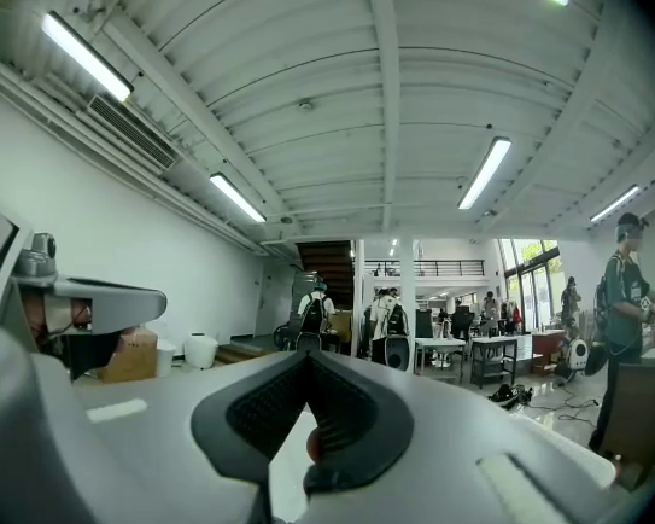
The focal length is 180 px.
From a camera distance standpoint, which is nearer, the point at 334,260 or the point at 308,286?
the point at 308,286

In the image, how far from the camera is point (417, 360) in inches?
108.84

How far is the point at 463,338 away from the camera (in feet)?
9.924

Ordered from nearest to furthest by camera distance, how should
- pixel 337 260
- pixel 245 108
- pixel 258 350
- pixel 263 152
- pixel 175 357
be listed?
1. pixel 245 108
2. pixel 263 152
3. pixel 175 357
4. pixel 258 350
5. pixel 337 260

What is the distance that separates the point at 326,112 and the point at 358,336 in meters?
3.310

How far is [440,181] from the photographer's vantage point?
2.149 m

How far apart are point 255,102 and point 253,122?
0.236m

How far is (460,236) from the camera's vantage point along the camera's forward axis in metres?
3.048

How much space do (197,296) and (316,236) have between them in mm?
2542

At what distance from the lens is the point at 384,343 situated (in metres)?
2.140

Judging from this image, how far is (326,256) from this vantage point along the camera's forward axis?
432.0cm

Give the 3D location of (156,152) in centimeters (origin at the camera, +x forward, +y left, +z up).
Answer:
(139.9, 196.4, 129.3)

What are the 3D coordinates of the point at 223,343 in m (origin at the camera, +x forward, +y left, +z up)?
(3.322, 2.176, -1.751)

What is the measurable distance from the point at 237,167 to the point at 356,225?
229.5 cm

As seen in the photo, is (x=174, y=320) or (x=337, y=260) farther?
(x=337, y=260)

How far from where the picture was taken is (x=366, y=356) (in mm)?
3047

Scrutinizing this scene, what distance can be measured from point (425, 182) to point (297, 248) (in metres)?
2.960

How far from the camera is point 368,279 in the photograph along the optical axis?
4011mm

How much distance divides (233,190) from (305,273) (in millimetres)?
2182

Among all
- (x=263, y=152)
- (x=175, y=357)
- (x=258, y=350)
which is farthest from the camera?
(x=258, y=350)

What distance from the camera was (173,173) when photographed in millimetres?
2001

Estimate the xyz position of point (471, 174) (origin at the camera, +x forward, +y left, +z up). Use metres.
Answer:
(1.908, -1.858, 1.103)

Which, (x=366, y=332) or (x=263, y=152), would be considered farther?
(x=366, y=332)
